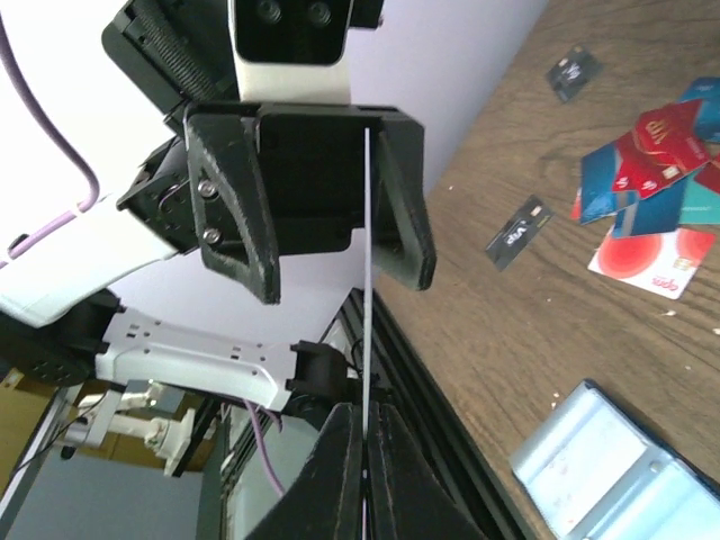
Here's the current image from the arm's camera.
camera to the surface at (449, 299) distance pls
557 millimeters
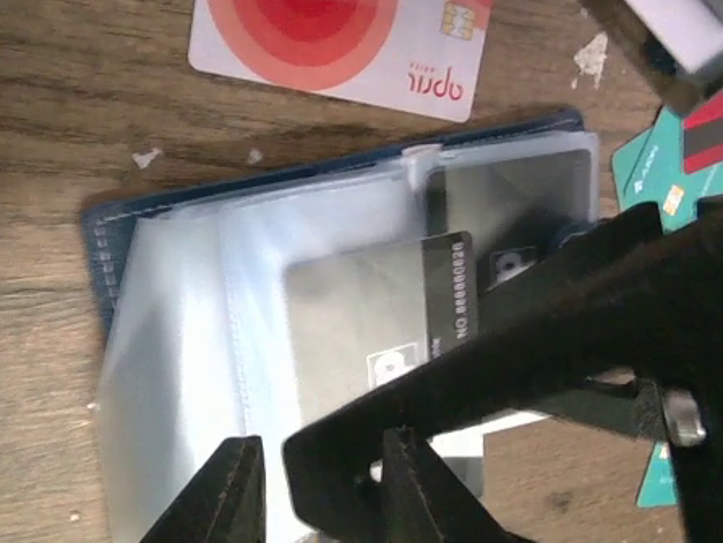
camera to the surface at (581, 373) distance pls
79 millimeters
